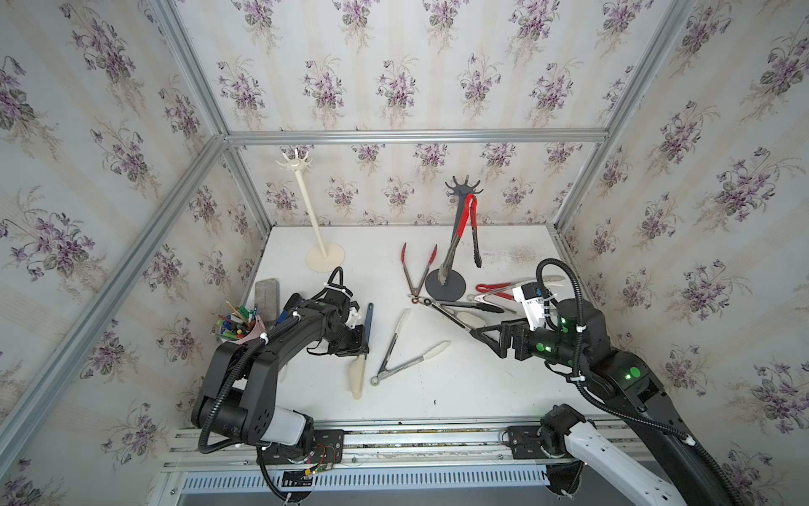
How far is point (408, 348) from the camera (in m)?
0.90
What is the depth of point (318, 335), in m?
0.61
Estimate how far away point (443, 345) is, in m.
0.89
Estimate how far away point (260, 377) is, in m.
0.43
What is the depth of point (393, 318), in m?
0.97
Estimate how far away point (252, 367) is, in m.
0.44
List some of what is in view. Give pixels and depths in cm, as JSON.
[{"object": "grey whiteboard eraser", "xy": [266, 292], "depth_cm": 99.6}, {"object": "red tipped steel tongs", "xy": [414, 290], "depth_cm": 102.5}, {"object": "cream utensil rack stand", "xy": [322, 257], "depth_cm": 112.1}, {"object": "cream tipped steel tongs", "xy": [383, 372], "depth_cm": 84.8}]
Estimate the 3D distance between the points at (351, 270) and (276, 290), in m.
0.25
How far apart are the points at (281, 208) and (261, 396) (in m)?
0.90
